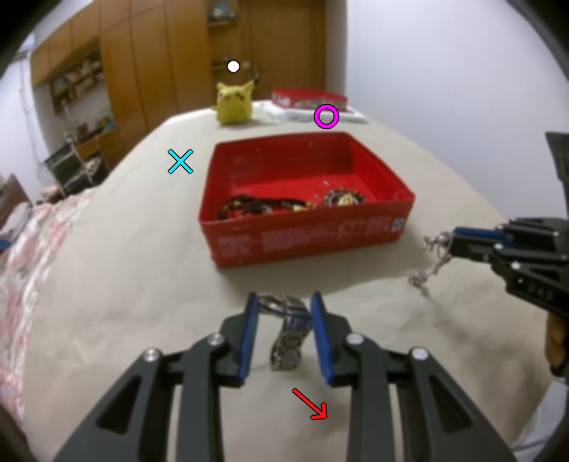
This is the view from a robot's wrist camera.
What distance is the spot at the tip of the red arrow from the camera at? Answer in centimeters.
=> 13.0
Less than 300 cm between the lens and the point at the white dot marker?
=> yep
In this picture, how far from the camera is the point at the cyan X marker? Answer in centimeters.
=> 45.8
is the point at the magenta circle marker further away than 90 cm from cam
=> nope
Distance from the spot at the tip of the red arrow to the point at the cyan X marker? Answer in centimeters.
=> 54.5
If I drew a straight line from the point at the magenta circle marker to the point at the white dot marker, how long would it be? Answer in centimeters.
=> 180.0
